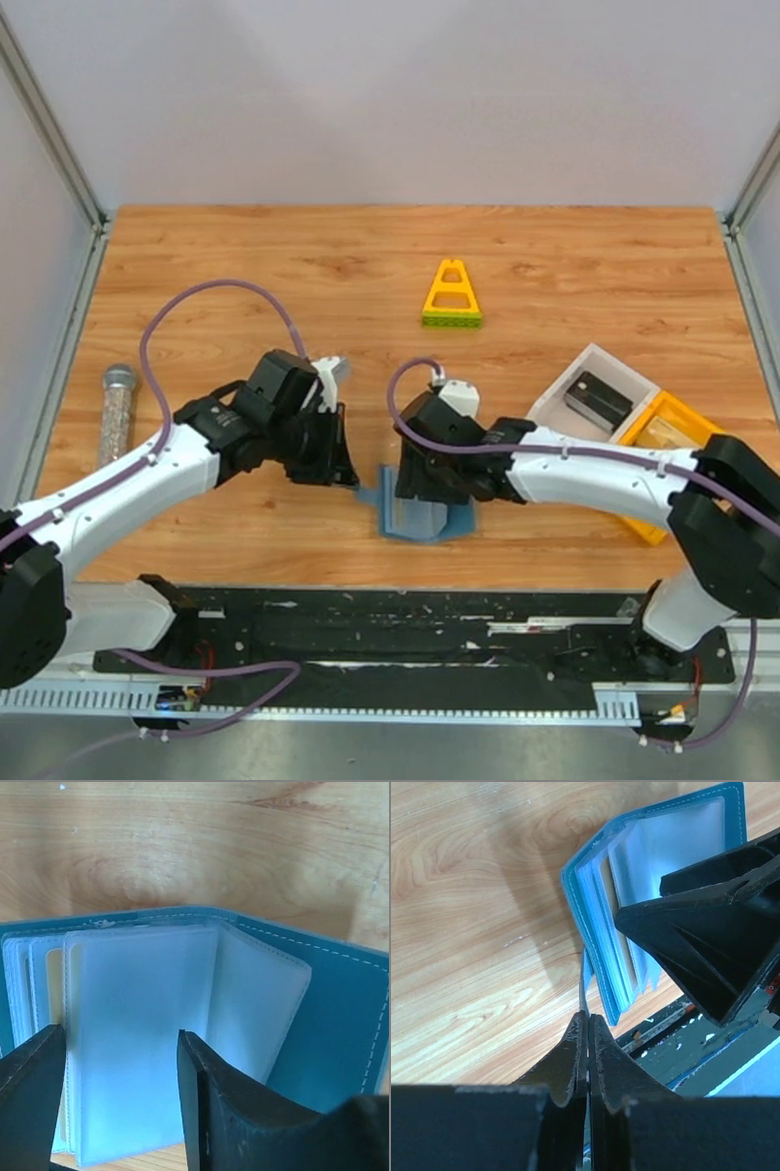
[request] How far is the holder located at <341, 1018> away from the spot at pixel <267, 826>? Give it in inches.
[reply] 2.7 inches
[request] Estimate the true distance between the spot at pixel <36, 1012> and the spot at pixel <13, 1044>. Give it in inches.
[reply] 0.7 inches
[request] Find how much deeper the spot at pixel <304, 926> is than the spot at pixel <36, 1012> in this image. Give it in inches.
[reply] 0.8 inches
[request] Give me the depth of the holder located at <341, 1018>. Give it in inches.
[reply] 4.8 inches
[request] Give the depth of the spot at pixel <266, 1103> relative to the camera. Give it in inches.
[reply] 3.2 inches
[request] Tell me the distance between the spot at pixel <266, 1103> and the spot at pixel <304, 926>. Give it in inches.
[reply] 3.5 inches
